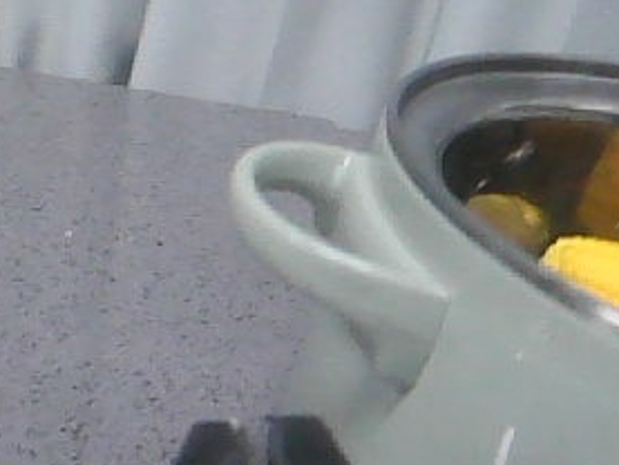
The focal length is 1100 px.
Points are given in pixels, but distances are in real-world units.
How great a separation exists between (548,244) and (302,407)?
133mm

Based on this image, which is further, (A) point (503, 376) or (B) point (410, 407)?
(B) point (410, 407)

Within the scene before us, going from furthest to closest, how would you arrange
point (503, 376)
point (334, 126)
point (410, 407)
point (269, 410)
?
point (334, 126), point (269, 410), point (410, 407), point (503, 376)

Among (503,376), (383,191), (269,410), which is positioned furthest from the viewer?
(269,410)

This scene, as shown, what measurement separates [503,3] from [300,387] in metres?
0.442

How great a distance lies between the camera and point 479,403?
218 millimetres

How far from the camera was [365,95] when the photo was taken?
69.4cm

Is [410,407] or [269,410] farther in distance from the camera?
[269,410]

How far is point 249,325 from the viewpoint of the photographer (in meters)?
0.447

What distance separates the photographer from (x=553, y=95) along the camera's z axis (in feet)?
1.205

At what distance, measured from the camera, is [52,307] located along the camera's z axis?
0.425 m

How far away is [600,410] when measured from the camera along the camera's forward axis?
198 millimetres

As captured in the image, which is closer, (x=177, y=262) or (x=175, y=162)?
(x=177, y=262)

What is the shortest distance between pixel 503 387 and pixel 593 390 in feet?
0.064

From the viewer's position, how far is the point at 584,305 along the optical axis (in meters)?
0.204

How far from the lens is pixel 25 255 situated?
1.498 feet

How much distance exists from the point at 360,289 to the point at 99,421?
6.83 inches

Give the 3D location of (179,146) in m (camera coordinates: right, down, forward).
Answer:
(-0.071, -0.047, 0.600)

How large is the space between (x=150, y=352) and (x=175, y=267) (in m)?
0.073

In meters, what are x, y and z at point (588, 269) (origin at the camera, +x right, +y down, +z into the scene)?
(0.088, 0.012, 0.353)

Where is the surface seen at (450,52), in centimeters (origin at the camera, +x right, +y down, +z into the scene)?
(8.6, -11.1, 68.3)

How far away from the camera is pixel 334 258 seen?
223 millimetres

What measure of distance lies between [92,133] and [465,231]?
1.314ft
